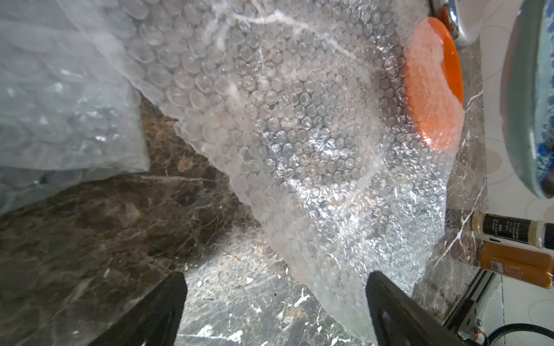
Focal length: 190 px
- fingertips—the bubble wrap at (x=275, y=80) distance (centimeters)?
- about 12.4 centimeters
- If we only count the gripper's forward direction, how far is the orange plate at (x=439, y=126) from the fingertips (centimeters)?
- about 16.7 centimeters
- Should you shift left or right to be lined up with the orange plate?
- right
- Wrist camera view: which way, up or down, to aim the gripper at the orange plate?
- up
